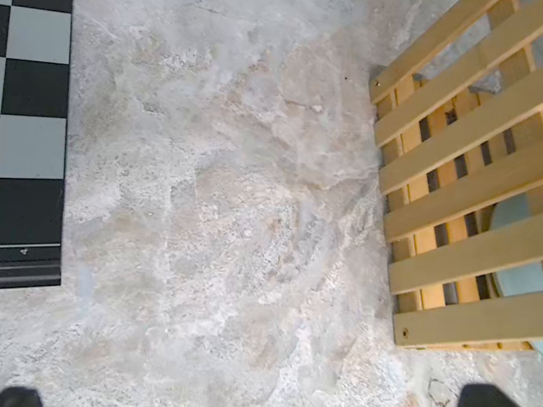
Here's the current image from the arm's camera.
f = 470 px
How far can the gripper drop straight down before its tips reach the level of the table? 21.3 centimetres
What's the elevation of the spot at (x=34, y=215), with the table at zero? 3.7 centimetres
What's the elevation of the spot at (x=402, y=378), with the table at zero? 0.0 centimetres
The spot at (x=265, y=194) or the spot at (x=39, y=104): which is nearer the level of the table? The spot at (x=265, y=194)
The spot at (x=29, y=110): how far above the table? 3.7 centimetres
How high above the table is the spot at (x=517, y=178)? 12.8 centimetres
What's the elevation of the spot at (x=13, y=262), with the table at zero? 3.8 centimetres
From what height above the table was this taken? 31.5 centimetres
